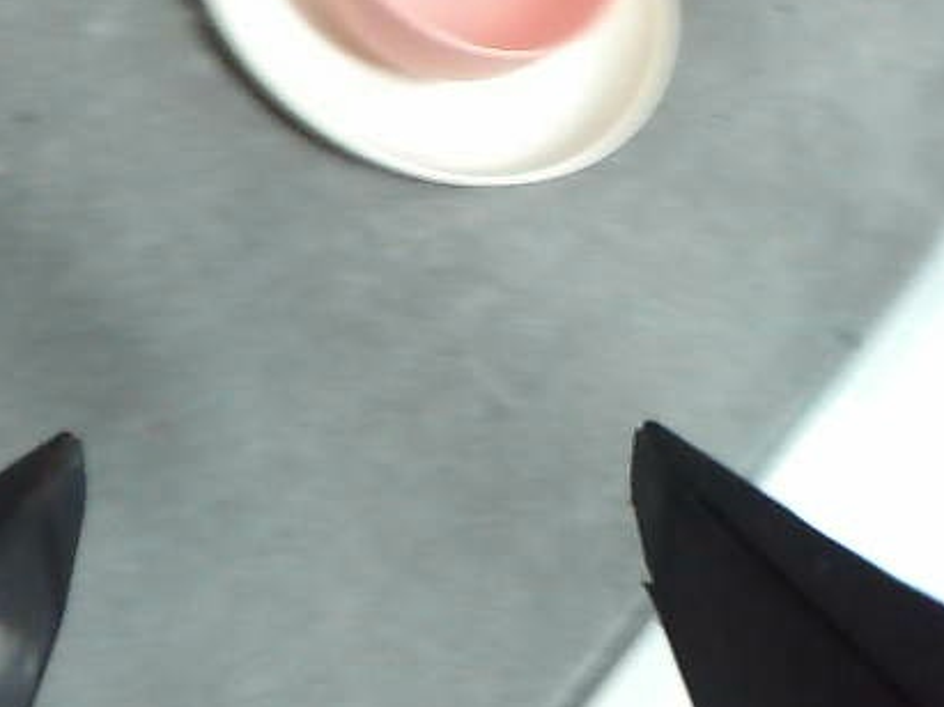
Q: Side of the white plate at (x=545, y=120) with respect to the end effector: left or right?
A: I'm going with right.
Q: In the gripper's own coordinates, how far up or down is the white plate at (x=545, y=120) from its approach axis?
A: It's 1.7 inches down in the gripper's frame.
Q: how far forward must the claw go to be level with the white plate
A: 11.8 inches along the approach axis.
